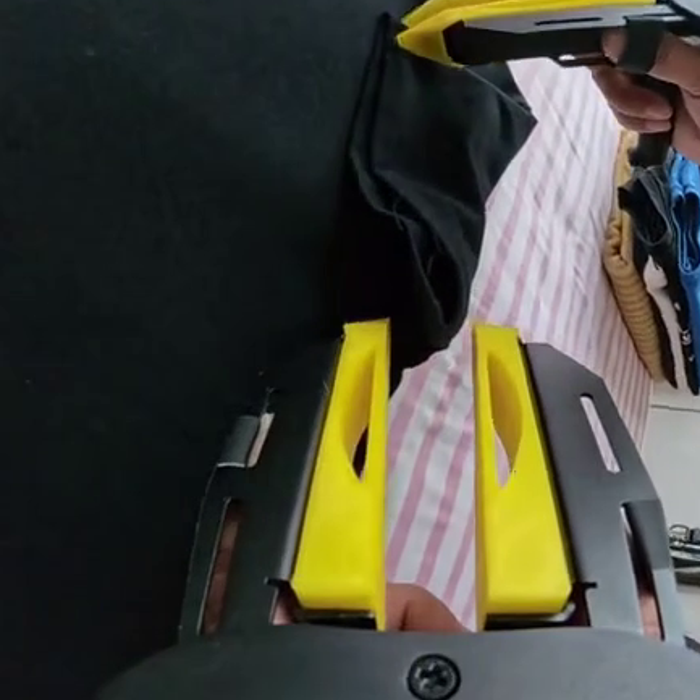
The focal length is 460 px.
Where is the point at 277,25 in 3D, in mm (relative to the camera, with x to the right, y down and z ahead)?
(-36, -139, 169)

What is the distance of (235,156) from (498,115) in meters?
0.191

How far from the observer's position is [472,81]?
0.816 feet

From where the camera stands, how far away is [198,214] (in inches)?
6.22

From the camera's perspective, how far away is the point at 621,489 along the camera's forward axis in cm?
7.1

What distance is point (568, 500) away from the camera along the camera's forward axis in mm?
71

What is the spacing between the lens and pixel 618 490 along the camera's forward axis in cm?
7.1

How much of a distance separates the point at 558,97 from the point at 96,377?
46.1 cm

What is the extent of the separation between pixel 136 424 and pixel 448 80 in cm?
24.2

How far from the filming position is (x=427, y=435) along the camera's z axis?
10.46 inches

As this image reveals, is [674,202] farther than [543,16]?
Yes

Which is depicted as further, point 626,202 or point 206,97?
point 626,202

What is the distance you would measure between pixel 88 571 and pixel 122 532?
0.062 feet

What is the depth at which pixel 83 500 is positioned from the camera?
13.5cm

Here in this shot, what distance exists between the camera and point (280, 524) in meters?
0.074

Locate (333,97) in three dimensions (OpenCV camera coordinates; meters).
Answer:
(-0.010, -0.116, 0.193)

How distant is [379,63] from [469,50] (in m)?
0.076

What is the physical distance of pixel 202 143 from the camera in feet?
0.510

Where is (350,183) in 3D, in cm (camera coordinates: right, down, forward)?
(-0.1, -7.7, 20.4)

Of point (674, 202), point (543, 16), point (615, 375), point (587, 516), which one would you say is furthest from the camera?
point (615, 375)

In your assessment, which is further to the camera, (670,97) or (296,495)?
(670,97)

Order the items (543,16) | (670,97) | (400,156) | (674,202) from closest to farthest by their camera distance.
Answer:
(543,16) < (670,97) < (400,156) < (674,202)

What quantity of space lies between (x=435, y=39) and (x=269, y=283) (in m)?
0.118
